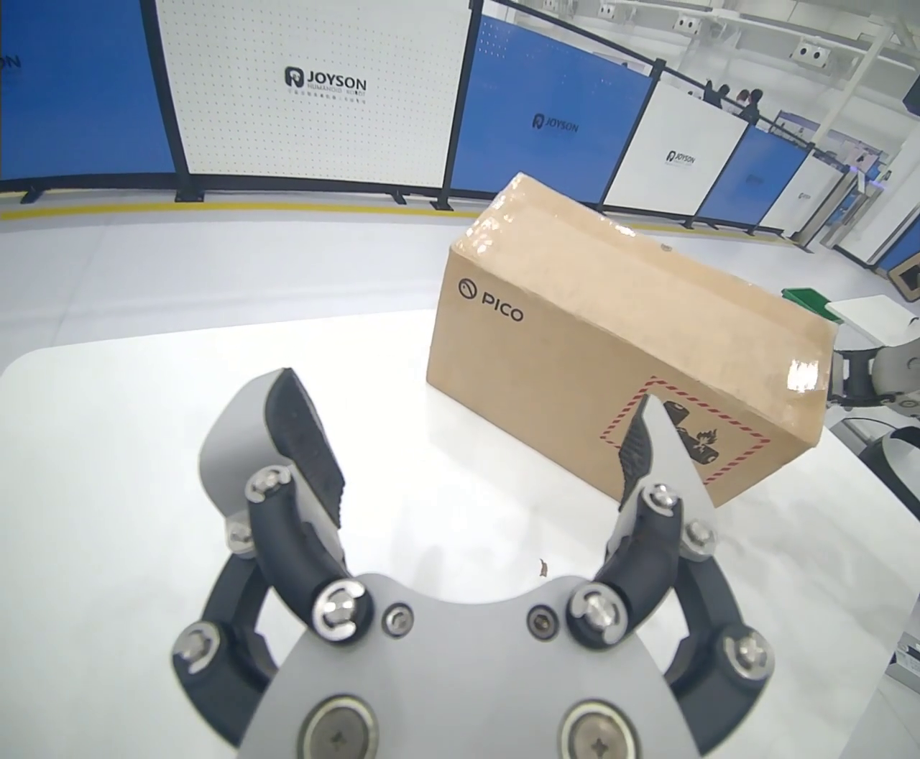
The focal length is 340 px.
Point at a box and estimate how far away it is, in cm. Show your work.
Position in the image: (566, 315)
Opposite edges: (444, 277), (807, 449)
Span in pixels = sqrt((807 - 444)^2 + (449 - 277)^2) = 402 px
Actual span: about 29.9 cm
Distance from the camera = focal length * actual span / span in pixels = 340 * 29.9 / 402 = 25.3 cm
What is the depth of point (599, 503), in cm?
34.1
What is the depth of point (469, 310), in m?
0.30
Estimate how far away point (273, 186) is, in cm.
190.2
